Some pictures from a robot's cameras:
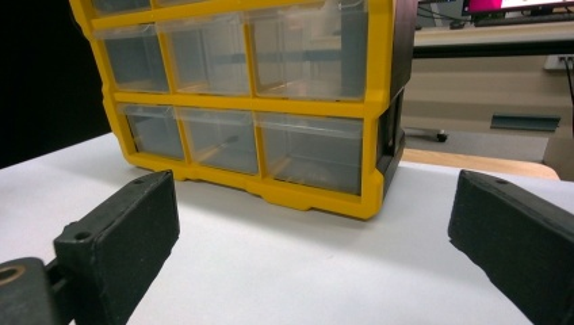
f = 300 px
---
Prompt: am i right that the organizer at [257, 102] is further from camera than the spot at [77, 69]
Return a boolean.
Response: False

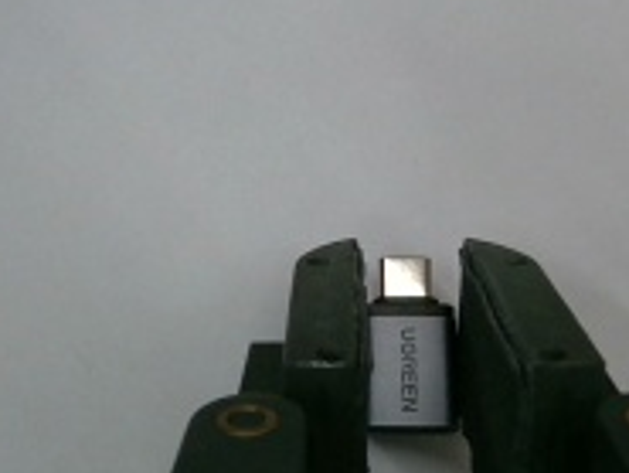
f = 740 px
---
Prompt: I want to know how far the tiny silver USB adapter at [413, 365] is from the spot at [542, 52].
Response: Approx. 7.5 centimeters

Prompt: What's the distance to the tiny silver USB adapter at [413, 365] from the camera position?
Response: Approx. 8.8 centimeters

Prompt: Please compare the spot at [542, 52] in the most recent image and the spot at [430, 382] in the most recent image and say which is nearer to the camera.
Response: The spot at [430, 382] in the most recent image

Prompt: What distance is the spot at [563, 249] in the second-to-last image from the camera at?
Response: Approx. 6.2 centimeters

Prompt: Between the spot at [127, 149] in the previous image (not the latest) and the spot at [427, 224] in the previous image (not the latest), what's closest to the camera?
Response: The spot at [427, 224] in the previous image (not the latest)

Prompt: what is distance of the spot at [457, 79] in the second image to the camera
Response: Approx. 13.4 centimeters

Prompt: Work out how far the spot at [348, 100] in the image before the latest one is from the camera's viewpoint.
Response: Approx. 25.8 centimeters

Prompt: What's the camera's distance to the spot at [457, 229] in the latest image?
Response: Approx. 12.2 centimeters

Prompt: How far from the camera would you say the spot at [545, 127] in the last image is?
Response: Approx. 12.9 centimeters

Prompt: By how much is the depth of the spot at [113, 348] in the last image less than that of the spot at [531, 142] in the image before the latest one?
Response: 165.8 centimeters

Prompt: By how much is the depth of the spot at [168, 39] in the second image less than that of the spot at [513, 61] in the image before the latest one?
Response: 97.5 centimeters

